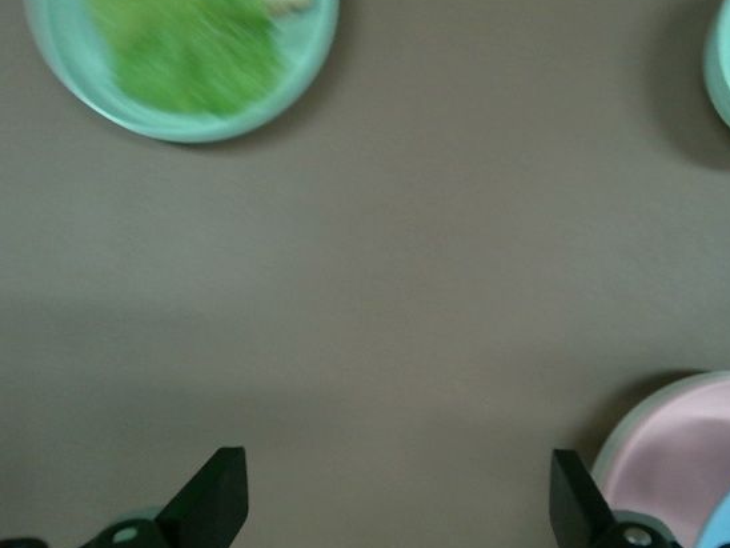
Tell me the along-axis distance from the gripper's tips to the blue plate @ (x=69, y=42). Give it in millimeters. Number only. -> 192
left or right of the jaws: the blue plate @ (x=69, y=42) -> left
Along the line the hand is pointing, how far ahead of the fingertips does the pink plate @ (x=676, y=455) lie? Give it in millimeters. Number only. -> 175
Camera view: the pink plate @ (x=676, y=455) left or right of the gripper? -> right
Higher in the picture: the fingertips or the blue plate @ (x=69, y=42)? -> the blue plate @ (x=69, y=42)
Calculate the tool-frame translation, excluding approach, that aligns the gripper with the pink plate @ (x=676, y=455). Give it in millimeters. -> 175 to the right; 68 down
